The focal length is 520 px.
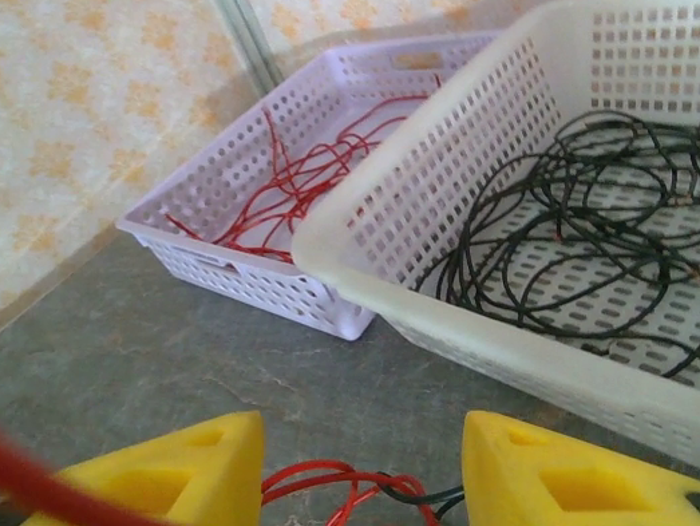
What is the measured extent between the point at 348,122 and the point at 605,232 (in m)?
0.369

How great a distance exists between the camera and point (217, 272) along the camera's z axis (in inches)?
16.53

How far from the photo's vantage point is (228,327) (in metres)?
0.437

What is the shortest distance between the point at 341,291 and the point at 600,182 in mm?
238

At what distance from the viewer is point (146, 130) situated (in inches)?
28.39

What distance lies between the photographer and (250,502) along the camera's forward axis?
0.085 m

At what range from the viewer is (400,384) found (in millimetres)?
335

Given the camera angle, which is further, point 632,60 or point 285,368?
point 632,60

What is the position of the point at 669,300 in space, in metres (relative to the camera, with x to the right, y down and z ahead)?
(0.186, 0.022, 0.299)

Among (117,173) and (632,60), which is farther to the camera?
(117,173)

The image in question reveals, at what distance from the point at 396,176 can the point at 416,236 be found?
0.044 meters

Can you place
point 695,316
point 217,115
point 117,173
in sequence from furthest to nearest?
point 217,115 > point 117,173 > point 695,316

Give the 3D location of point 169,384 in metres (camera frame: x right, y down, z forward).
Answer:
(-0.140, 0.094, 0.412)

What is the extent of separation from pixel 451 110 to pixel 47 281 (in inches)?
22.29

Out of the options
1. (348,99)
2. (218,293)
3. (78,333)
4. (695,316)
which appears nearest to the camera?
(695,316)

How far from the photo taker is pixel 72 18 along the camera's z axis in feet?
2.045

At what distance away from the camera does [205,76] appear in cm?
76.3

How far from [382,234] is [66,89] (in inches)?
20.15

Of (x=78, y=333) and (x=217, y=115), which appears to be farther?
(x=217, y=115)

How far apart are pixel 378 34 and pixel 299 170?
0.706 ft

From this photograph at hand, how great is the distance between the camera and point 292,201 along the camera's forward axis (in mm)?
544

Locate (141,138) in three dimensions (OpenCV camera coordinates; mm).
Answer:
(-287, -172, 718)

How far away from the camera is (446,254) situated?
1.214 ft
